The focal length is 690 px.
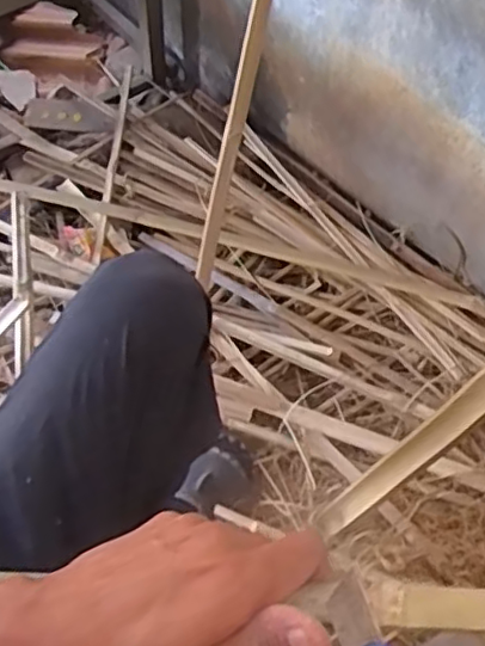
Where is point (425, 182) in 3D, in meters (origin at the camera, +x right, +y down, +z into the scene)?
(0.269, -0.209, 0.986)

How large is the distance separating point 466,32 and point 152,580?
67.7cm

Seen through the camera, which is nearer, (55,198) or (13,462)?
(13,462)

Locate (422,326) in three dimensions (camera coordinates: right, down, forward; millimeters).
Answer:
(261, -2, 1019)

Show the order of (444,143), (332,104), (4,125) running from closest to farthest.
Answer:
(444,143) → (332,104) → (4,125)

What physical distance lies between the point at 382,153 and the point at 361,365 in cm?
31.8

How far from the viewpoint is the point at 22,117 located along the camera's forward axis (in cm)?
124.7

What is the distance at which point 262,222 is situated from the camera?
1110 millimetres

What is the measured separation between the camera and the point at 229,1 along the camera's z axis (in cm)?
103.6

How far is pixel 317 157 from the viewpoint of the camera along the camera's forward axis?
117.4 cm

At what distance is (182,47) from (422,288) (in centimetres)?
67.9

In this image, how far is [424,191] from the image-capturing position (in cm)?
100.1

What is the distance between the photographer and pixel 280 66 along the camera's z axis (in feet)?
3.495

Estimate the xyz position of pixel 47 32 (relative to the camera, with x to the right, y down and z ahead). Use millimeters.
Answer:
(-406, -601, 1342)

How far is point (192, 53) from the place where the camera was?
1256 mm

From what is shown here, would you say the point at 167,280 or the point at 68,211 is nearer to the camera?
the point at 167,280

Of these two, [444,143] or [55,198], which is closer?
[444,143]

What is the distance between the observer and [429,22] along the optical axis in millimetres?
782

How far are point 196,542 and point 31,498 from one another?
8.17 inches

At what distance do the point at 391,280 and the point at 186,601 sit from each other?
77.9cm

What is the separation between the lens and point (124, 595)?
337mm

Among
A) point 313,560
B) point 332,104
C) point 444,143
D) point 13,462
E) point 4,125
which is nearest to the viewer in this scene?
point 313,560

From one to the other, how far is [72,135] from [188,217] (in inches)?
11.56
